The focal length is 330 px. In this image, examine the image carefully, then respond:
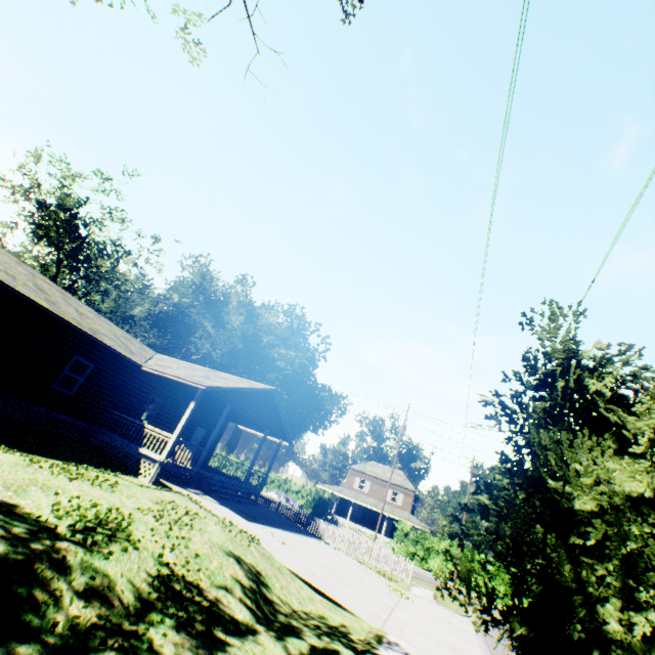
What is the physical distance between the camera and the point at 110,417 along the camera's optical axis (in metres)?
17.0

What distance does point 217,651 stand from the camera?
525 cm

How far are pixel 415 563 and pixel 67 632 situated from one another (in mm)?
37218

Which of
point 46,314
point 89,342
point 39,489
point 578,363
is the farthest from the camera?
point 89,342

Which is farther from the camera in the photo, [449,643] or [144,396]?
[144,396]

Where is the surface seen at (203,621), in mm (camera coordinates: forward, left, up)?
(5691, 2161, -5113)

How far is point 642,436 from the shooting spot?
4176mm

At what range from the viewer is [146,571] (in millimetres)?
6039

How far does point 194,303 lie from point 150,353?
49.5 metres

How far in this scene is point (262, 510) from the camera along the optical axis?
766 inches

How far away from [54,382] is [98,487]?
27.7 feet

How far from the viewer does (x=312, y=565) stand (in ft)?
42.5

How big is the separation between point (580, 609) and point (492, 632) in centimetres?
1847

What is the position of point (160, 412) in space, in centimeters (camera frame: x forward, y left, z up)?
(1980, 1011, -517)

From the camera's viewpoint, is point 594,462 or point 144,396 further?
point 144,396

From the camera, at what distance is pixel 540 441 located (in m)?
4.62

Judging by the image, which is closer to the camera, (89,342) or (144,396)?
(89,342)

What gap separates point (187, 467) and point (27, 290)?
32.4ft

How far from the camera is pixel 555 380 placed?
5254 mm

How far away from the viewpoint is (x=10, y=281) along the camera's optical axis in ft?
39.0

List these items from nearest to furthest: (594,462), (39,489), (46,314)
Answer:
(594,462), (39,489), (46,314)

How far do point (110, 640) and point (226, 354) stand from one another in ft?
207

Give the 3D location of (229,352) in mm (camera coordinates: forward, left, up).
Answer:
(66875, 19958, -5120)
